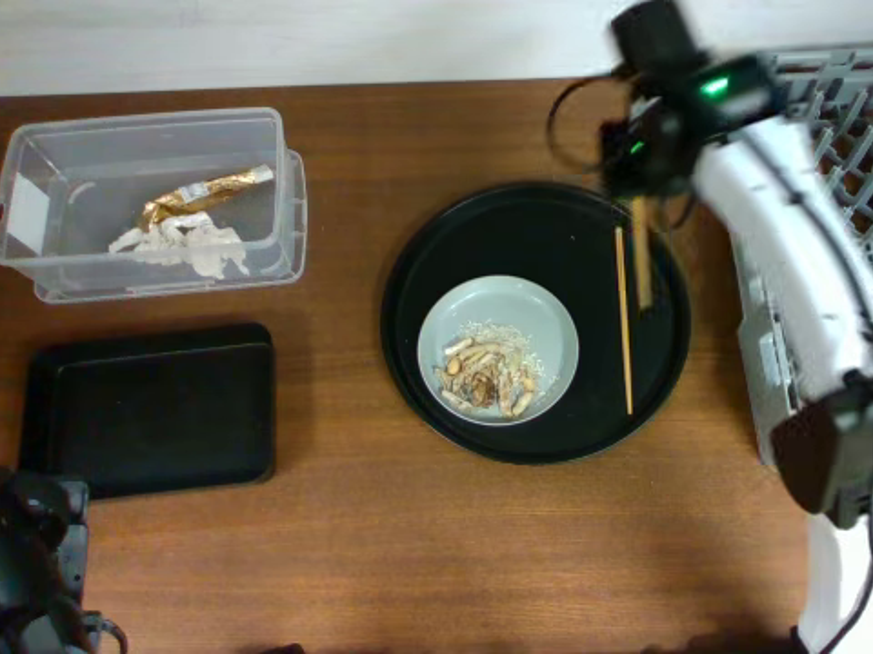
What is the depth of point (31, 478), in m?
0.468
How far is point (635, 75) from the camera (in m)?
0.636
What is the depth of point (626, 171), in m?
0.727
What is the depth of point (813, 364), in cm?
52.2
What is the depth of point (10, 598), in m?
0.349
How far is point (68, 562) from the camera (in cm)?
46.1
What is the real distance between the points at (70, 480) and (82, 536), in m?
0.035
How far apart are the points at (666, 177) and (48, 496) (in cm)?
49.4
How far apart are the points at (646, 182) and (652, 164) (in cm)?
5.4
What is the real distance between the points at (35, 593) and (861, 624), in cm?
55.2
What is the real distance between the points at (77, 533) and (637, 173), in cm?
50.2
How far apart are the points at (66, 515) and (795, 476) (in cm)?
45.5
